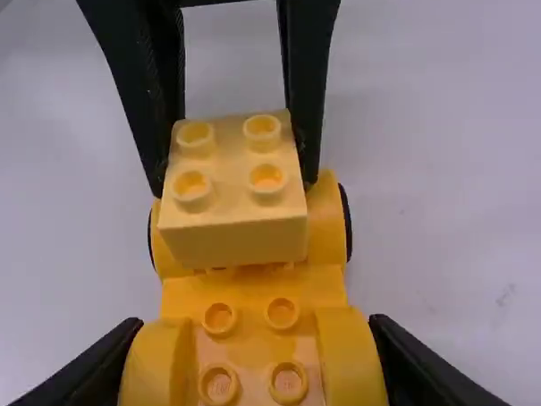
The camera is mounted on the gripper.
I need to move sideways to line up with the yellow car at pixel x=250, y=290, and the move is 2 mm to the left.
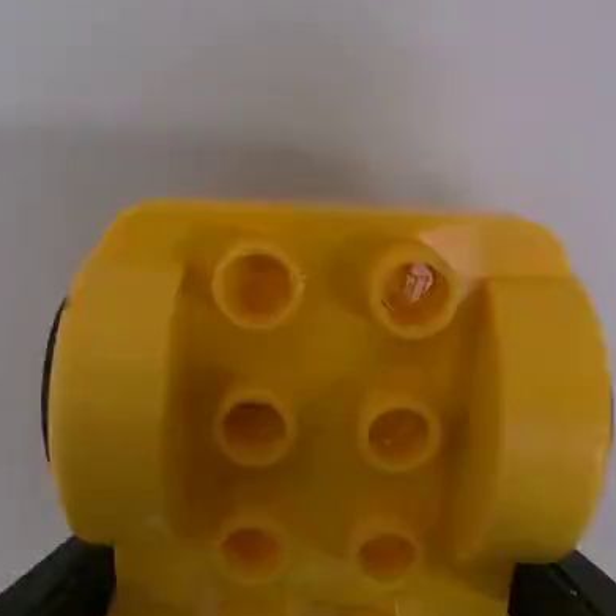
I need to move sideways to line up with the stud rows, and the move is 6 mm to the left.
